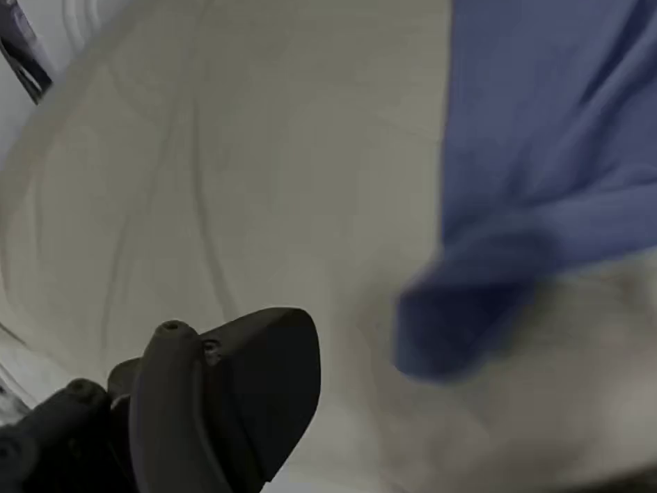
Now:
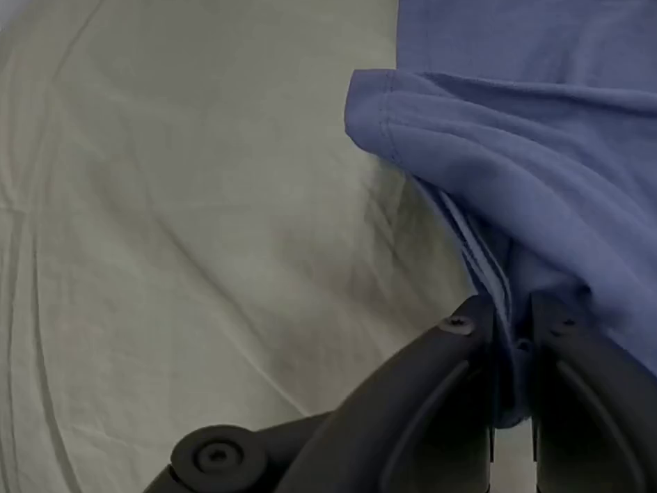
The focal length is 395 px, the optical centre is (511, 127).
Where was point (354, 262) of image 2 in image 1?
[441, 64]
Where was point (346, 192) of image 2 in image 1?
[435, 39]
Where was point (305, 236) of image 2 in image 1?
[413, 57]
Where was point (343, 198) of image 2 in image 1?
[434, 41]
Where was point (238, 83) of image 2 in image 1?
[360, 5]
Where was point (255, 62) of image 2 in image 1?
out of view
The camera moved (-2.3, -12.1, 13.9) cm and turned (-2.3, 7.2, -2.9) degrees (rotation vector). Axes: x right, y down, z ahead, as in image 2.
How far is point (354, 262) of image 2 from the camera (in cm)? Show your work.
Match in image 1: (441, 64)
Lens distortion: too large to triangulate
Depth by eye ~ 15.1 cm
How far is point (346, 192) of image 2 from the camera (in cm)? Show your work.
Match in image 1: (435, 39)
Lens distortion: too large to triangulate
Depth by eye ~ 17.1 cm
